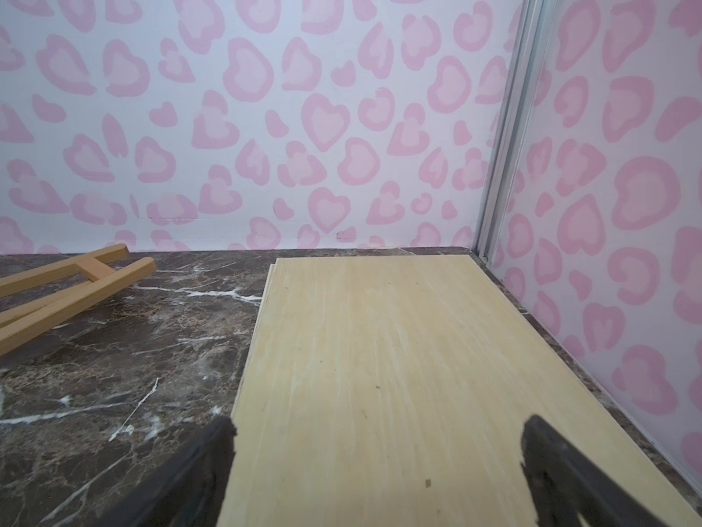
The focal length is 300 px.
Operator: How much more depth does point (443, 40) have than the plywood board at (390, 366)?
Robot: 6.0 inches
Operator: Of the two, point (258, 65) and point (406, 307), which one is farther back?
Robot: point (258, 65)
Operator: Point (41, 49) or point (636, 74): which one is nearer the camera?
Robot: point (636, 74)
